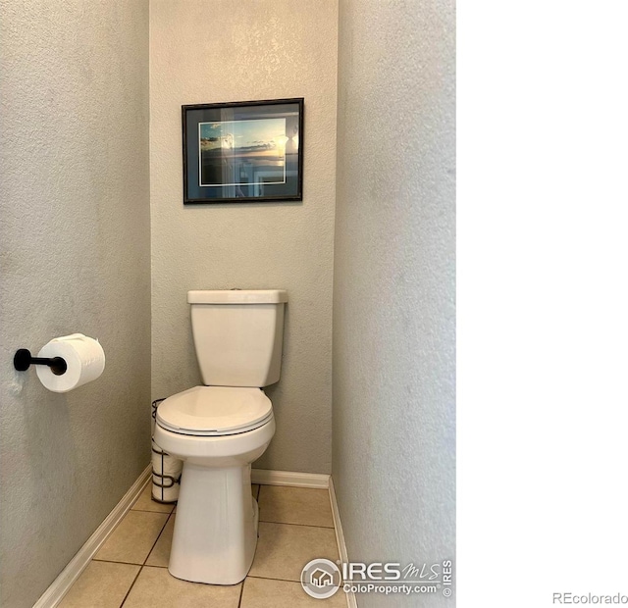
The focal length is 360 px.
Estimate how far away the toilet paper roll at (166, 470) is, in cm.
140.3
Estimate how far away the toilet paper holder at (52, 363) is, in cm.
85.1
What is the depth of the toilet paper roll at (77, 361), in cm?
86.7
